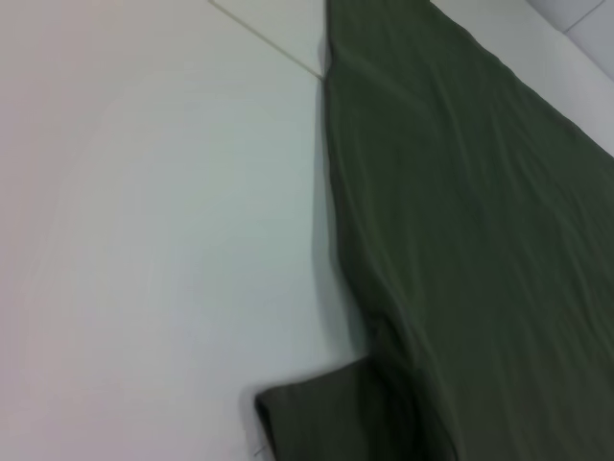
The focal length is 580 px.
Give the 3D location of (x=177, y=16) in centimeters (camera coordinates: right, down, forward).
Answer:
(-6.3, -11.2, 30.2)

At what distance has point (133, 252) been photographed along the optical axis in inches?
8.23

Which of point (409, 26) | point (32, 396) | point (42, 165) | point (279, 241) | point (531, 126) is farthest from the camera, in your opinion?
point (531, 126)

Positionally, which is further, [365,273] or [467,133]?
[467,133]

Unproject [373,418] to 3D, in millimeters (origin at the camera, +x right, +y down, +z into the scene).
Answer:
(30, 74, 238)

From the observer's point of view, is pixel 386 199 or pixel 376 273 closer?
pixel 376 273

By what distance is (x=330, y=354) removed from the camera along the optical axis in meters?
0.246

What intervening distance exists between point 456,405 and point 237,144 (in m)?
0.161

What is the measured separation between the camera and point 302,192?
292 mm

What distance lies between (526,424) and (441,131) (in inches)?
8.54

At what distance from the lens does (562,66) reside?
819mm

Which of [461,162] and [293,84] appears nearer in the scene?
[293,84]

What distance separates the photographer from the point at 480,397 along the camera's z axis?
0.960 ft

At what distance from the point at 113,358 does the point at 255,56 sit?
0.674 feet

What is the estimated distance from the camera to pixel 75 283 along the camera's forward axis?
18.8 cm

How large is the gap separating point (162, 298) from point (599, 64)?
3.324 ft

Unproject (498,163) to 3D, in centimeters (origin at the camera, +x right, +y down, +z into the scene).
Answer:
(15.8, -5.6, 46.9)

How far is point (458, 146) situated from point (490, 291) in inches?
5.06

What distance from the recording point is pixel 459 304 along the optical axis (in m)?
0.325

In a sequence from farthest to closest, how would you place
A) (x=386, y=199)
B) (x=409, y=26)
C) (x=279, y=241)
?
(x=409, y=26), (x=386, y=199), (x=279, y=241)

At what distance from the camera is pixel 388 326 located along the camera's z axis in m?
0.258

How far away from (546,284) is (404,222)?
143 mm

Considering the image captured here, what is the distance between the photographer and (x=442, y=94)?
18.42 inches
